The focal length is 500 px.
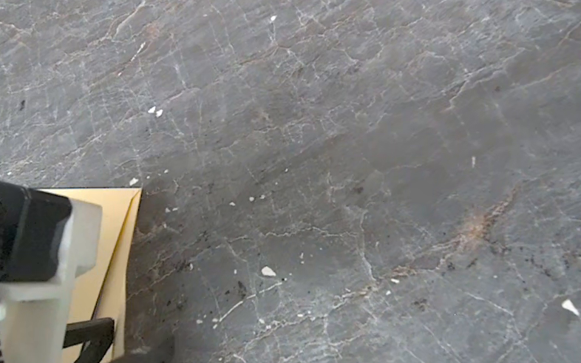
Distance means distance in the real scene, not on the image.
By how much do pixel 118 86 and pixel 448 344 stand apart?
294mm

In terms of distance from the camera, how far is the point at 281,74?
349 mm

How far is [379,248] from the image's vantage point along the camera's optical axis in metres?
0.287

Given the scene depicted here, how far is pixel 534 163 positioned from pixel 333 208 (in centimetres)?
11.5

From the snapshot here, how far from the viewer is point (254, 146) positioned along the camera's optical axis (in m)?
0.335

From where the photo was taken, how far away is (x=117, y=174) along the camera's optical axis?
360mm

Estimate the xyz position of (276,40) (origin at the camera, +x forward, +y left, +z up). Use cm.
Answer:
(36.0, 1.1, 9.6)

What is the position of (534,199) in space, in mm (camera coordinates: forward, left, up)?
(272, -132, -9)

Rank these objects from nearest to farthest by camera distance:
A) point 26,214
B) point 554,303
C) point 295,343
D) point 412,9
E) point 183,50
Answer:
point 26,214
point 554,303
point 295,343
point 412,9
point 183,50

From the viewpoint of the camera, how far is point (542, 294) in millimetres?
255

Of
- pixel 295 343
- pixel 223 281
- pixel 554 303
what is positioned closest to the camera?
pixel 554 303

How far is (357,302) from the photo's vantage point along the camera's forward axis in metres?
0.280

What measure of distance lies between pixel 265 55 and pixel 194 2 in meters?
0.086

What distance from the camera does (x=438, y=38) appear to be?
32.3 cm

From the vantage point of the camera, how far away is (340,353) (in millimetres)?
273

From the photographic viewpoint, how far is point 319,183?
0.312 metres

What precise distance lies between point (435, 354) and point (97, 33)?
13.80 inches

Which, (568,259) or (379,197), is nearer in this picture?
(568,259)

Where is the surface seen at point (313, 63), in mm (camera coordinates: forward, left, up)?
(344, -15, 77)

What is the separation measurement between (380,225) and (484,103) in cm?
9.3

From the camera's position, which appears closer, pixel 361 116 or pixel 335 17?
pixel 361 116

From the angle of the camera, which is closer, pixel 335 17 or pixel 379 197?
pixel 379 197

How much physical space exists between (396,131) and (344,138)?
0.108ft
